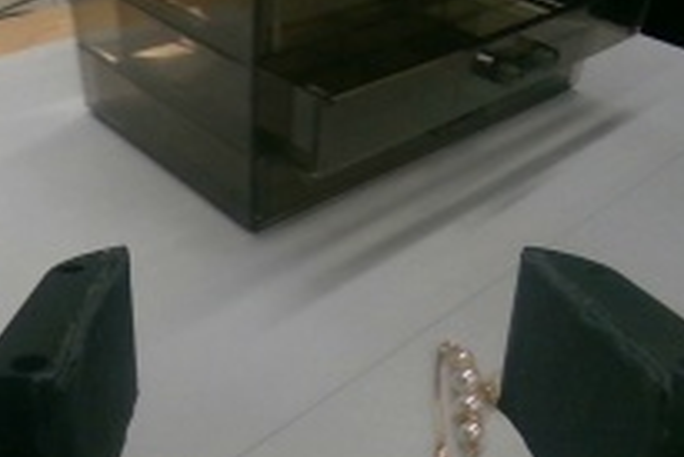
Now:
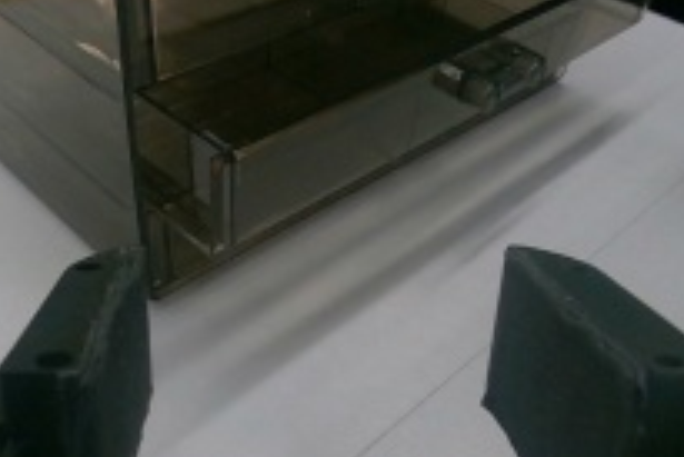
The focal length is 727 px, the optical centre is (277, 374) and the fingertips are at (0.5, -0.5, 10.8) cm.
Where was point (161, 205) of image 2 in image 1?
[265, 152]
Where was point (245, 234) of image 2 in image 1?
[332, 169]
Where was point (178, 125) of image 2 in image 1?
[286, 83]
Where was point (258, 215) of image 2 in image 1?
[341, 156]
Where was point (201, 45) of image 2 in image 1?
[304, 31]
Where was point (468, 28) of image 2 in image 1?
[498, 29]
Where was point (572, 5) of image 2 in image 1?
[579, 15]
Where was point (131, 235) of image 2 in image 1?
[243, 176]
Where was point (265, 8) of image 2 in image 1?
[345, 11]
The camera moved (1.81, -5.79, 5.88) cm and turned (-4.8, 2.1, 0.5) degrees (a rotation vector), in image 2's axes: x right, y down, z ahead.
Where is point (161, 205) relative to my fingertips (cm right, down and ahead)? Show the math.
Match in image 1: (265, 152)
Lens distortion: small
Without the rotation = (265, 152) rotated by (4.8, -2.1, -0.5) degrees = (235, 83)
Shift in y = 83 - 205 = -122 px
Pixels from centre = 83 - 374 = -291 px
Depth = (focal length · move down - pixels from centre · move ahead) / shift = (727 · (-5.79) - (-291) · 5.88) / (-122) = (-4209.33 - (-1711.08)) / (-122) = -2498.25 / (-122) = 20.5 cm
Right of the camera = (x - centre x) · depth / focal length = (161 - 277) · 20.5 / 727 = -3.3 cm
Down from the camera = (y - centre y) · depth / focal length = (205 - 374) · 20.5 / 727 = -4.8 cm
From the fingertips = (right, down, depth) - fingertips = (-3.3, -4.8, 20.5) - (0.5, -0.5, 10.8) = (-3.8, -4.3, 9.7) cm
Between the fingers? no
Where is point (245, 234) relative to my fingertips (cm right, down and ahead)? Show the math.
Match in image 1: (332, 169)
Lens distortion: small
Without the rotation = (332, 169) rotated by (4.8, -2.1, -0.5) degrees = (304, 102)
Shift in y = 102 - 234 = -132 px
Pixels from centre = 102 - 374 = -272 px
Depth = (focal length · move down - pixels from centre · move ahead) / shift = (727 · (-5.79) - (-272) · 5.88) / (-132) = (-4209.33 - (-1599.36)) / (-132) = -2609.97 / (-132) = 19.8 cm
Right of the camera = (x - centre x) · depth / focal length = (245 - 277) · 19.8 / 727 = -0.9 cm
Down from the camera = (y - centre y) · depth / focal length = (234 - 374) · 19.8 / 727 = -3.8 cm
From the fingertips = (right, down, depth) - fingertips = (-0.9, -3.8, 19.8) - (0.5, -0.5, 10.8) = (-1.4, -3.3, 9.0) cm
Between the fingers? no
